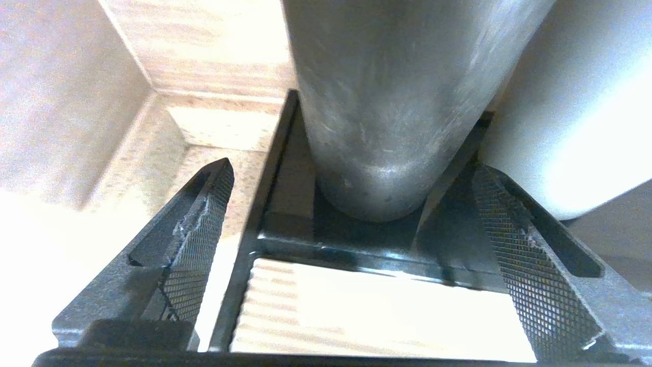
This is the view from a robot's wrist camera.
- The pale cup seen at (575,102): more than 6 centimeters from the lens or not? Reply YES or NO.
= YES
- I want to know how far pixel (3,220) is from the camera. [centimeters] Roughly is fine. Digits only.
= 15
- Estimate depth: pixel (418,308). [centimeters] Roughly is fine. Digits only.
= 13
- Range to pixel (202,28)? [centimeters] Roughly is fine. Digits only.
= 19
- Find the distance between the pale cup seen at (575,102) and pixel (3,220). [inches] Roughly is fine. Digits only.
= 9
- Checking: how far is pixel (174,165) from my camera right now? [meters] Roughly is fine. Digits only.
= 0.25
